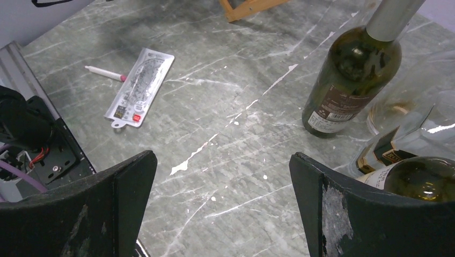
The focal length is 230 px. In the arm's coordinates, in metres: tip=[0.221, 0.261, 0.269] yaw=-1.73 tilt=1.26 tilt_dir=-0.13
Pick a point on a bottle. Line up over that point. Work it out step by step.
Bottle: at (362, 62)
Where the gripper would land: (242, 197)
Offset right in the image ≈ 0.133 m
Offset up in the image ≈ 0.112 m
Image right, in the arm's axes = (cos(yaw), sin(yaw)) = (cos(-1.73), sin(-1.73)) = (-0.159, -0.987)
Image up, in the arm's axes = (-sin(yaw), cos(yaw)) = (0.987, -0.159)
Move = offset right · image right + offset up · image up = 0.133 · (-0.159, -0.987) + 0.112 · (0.987, -0.159) = (0.089, -0.149) m
New position = tip + move = (0.221, 0.261) + (0.089, -0.149) = (0.310, 0.112) m
Length of the move = √(0.089² + (-0.149)²) = 0.174 m
Lined up before moving (within 0.02 m)? 0.174 ≥ 0.02, so no
